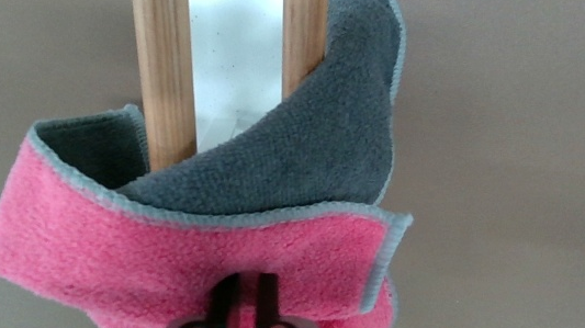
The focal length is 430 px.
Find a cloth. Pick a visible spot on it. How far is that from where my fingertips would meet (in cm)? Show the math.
Where the fingertips would meet: pixel (246, 298), depth ≈ 16.4 cm
Cloth: pixel (120, 241), depth ≈ 11.3 cm
Ahead = object depth − fingertip depth = 11.3 − 16.4 = -5.1 cm
Right of the fingertips ≈ -3.1 cm
Down from the fingertips ≈ -3.4 cm
Distance = √(ahead² + right² + down²) = √((-5.1)² + (-3.1)² + (-3.4)²) = 6.9 cm
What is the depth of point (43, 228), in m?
0.11
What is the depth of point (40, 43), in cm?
24.5
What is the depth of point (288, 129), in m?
0.13
